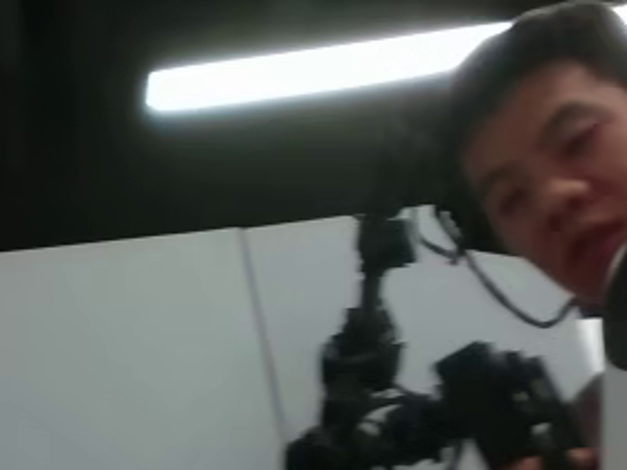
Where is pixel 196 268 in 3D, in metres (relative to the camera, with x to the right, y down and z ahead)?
(-0.137, 0.039, 1.612)

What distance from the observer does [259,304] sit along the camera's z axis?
1613 millimetres

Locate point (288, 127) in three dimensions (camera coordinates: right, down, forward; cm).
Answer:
(-9.1, -38.8, 500.7)

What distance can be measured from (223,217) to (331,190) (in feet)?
1.377

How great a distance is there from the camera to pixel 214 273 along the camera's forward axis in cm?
161.7

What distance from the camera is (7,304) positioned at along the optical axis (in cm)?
152.4

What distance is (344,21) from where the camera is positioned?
178.19 inches

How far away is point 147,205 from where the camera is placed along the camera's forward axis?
4.930m

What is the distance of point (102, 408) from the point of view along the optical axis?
1495 millimetres

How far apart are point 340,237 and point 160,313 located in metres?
0.251

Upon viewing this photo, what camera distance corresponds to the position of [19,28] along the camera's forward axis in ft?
12.817

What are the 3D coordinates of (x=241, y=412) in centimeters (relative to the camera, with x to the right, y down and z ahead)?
(-8.0, 20.1, 154.2)

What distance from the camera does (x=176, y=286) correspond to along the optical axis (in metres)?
1.594

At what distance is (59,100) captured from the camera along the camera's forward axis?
184.27 inches
